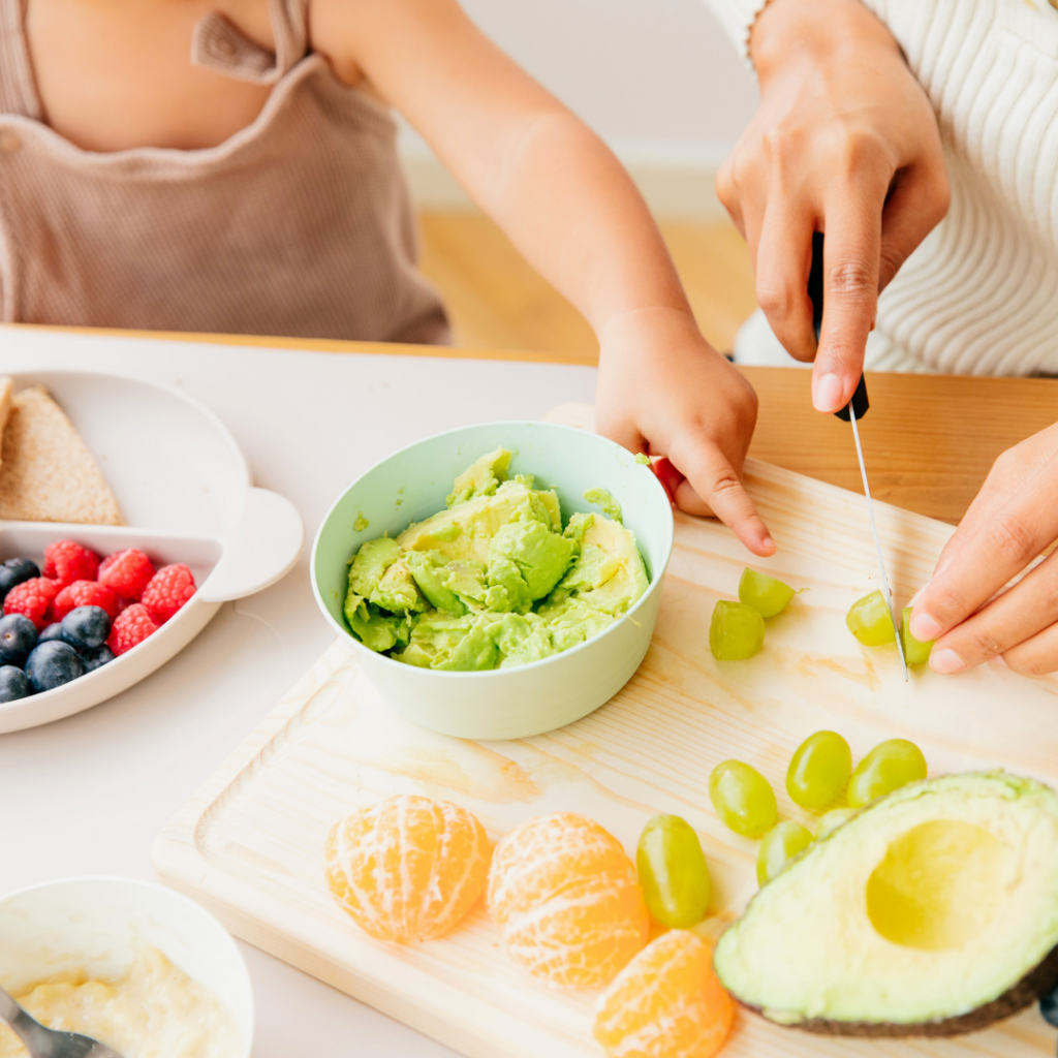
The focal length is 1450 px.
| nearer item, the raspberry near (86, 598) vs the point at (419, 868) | the point at (419, 868) |
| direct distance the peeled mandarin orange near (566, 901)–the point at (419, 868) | 3.8 centimeters |
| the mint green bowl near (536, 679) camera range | 39.4 centimeters |
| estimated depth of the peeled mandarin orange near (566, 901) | 36.1 centimeters |
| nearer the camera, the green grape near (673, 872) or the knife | the green grape |
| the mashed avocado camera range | 41.9 centimeters |
